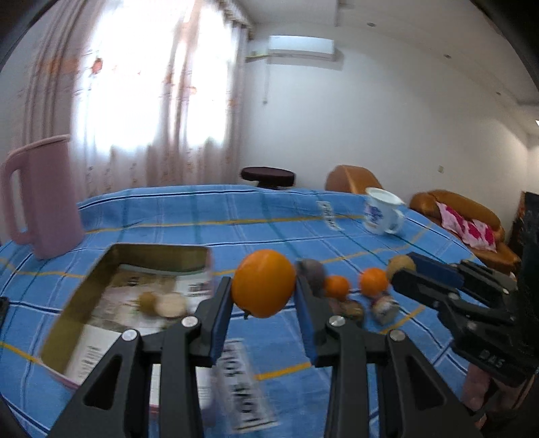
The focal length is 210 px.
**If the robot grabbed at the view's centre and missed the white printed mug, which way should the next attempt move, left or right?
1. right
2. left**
1

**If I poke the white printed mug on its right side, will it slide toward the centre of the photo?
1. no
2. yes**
2

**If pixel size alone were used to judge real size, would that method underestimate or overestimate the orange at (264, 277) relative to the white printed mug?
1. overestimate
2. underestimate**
1

